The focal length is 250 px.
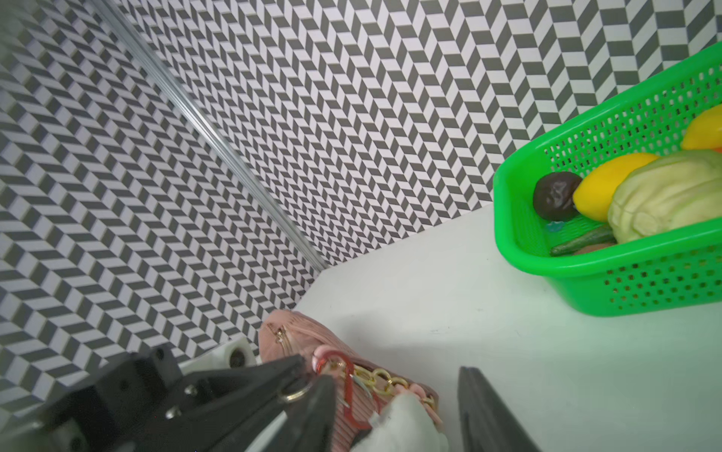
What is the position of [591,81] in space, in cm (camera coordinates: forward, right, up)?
(36.4, 31.0, 20.8)

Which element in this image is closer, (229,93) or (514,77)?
(514,77)

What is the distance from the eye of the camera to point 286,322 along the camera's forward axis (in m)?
0.297

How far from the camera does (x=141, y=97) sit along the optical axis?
1.901 ft

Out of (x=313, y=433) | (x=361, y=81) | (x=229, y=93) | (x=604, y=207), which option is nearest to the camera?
(x=313, y=433)

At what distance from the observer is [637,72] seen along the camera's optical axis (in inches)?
13.45

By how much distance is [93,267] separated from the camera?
46.5 centimetres

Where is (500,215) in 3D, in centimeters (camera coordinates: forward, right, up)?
(26.0, 12.7, 1.9)

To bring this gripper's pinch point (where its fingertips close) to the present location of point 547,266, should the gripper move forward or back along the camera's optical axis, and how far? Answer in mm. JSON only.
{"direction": "forward", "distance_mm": 91}

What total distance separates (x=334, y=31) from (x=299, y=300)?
57.7 centimetres

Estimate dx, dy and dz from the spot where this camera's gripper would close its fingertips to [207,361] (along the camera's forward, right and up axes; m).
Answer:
(0.102, -0.133, -0.041)

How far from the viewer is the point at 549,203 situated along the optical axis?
32.3 cm

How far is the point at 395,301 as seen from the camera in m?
0.424

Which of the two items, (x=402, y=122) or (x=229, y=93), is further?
(x=229, y=93)

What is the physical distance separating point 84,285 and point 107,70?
0.428 metres

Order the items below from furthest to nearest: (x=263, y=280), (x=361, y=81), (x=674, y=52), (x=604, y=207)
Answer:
(x=263, y=280) > (x=361, y=81) > (x=674, y=52) > (x=604, y=207)

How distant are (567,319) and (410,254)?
0.309 meters

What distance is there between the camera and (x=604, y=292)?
7.84 inches

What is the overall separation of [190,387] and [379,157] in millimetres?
484

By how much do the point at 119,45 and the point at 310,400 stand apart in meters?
0.869

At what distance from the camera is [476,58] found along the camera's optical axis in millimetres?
397

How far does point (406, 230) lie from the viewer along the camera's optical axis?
625 millimetres

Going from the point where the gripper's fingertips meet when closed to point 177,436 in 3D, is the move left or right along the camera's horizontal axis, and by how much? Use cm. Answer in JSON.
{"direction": "left", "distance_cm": 9.3}

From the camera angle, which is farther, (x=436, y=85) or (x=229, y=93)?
(x=229, y=93)

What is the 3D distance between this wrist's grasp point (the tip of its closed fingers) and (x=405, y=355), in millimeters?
249

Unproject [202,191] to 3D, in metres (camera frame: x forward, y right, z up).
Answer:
(0.632, -0.439, 0.101)

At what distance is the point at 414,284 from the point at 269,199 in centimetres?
52.9
